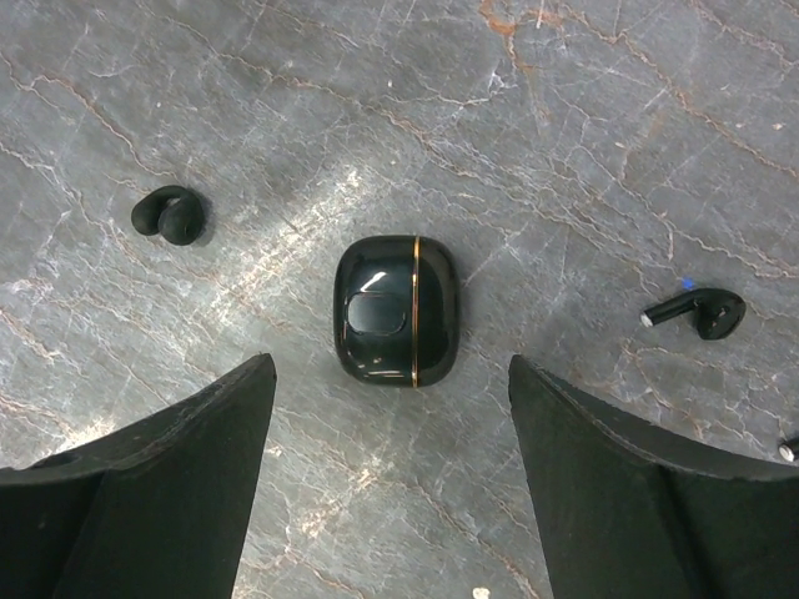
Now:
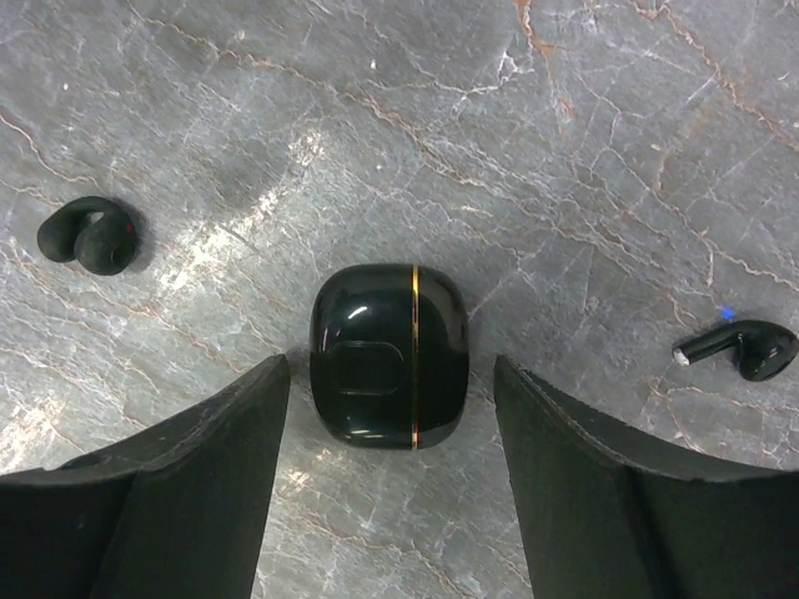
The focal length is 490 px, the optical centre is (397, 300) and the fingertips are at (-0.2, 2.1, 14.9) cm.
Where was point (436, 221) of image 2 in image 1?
[438, 205]
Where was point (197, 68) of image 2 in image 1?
[256, 88]
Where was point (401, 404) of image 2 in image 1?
[403, 345]
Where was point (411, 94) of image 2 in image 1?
[419, 105]
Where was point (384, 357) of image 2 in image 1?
[390, 305]
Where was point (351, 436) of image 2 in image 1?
[363, 373]
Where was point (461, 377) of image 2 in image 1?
[452, 325]
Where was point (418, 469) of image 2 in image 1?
[422, 414]
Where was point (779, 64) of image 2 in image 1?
[721, 77]
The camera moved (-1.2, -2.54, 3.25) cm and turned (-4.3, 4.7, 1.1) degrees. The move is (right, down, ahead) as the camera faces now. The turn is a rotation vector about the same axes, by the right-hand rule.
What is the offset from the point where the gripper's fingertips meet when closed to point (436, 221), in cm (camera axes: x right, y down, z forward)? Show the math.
Match in image 1: (438, 205)
Lens distortion: small
Corrected for the turn = (438, 205) rotated by (4.3, -4.7, -1.1) degrees = (396, 166)
Parallax in y = 166 − 221 = -55 px
Pixels from centre = 166 − 300 = -134 px
Depth = (focal length × move down − pixels from centre × move ahead) ÷ parallax = (490 × (-2.54) − (-134) × 3.25) ÷ (-55) = (-1244.6 − (-435.5)) ÷ (-55) = -809.1 ÷ (-55) = 14.7 cm
Right of the camera = (x − centre x) × depth ÷ focal length = (436 − 397) × 14.7 ÷ 490 = 1.2 cm
Down from the camera = (y − centre y) × depth ÷ focal length = (221 − 300) × 14.7 ÷ 490 = -2.4 cm
Offset = (right, down, depth) − fingertips = (1.2, -2.4, 14.7) − (-0.2, 2.1, 14.9) = (1.4, -4.5, -0.2) cm
Is that point where the fingertips would close? no
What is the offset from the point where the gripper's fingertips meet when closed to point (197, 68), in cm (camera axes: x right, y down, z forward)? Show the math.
Match in image 1: (256, 88)
Lens distortion: small
Corrected for the turn = (256, 88) rotated by (4.3, -4.7, -1.1) degrees = (200, 39)
Parallax in y = 39 − 68 = -29 px
Pixels from centre = 39 − 300 = -261 px
Depth = (focal length × move down − pixels from centre × move ahead) ÷ parallax = (490 × (-2.54) − (-261) × 3.25) ÷ (-29) = (-1244.6 − (-848.25)) ÷ (-29) = -396.35 ÷ (-29) = 13.7 cm
Right of the camera = (x − centre x) × depth ÷ focal length = (197 − 397) × 13.7 ÷ 490 = -5.6 cm
Down from the camera = (y − centre y) × depth ÷ focal length = (68 − 300) × 13.7 ÷ 490 = -6.5 cm
Offset = (right, down, depth) − fingertips = (-5.6, -6.5, 13.7) − (-0.2, 2.1, 14.9) = (-5.4, -8.6, -1.2) cm
Is that point where the fingertips would close? no
